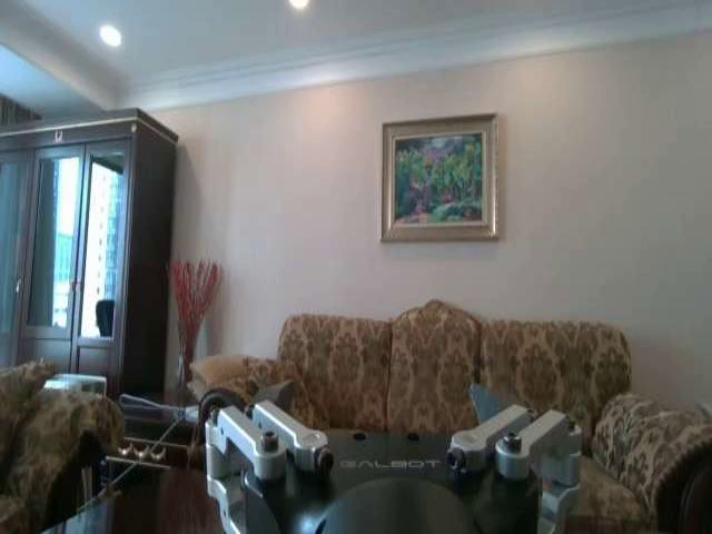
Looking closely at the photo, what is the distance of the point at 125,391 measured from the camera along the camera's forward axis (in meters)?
2.57

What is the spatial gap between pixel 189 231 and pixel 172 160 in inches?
19.24

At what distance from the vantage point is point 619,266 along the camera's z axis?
2193 millimetres

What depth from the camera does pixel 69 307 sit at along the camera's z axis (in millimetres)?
2703

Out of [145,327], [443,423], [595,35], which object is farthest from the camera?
[145,327]

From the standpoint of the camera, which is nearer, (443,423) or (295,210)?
(443,423)

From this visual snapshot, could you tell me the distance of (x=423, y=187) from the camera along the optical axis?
253.5 cm

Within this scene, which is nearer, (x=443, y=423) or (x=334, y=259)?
(x=443, y=423)

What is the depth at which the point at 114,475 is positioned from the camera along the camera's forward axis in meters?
1.99

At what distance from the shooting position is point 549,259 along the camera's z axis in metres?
2.30

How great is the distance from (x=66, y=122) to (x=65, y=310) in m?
1.12

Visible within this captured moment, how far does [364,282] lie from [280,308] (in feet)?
2.16

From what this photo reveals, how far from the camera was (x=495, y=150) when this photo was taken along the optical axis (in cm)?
241.2

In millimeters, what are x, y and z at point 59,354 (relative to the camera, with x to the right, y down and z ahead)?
(-2258, 460, 2679)

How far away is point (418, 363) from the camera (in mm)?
2139

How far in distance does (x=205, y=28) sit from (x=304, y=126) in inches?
34.45

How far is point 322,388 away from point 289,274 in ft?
2.60

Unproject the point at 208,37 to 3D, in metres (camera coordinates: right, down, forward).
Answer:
(-1.153, -1.337, 2.721)

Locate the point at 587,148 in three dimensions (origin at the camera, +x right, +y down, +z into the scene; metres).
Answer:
(1.459, -0.597, 2.308)

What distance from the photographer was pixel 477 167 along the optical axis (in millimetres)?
2447

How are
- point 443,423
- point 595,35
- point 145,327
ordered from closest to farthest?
point 443,423 < point 595,35 < point 145,327

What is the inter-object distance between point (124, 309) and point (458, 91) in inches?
104.73

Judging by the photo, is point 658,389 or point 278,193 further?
point 278,193
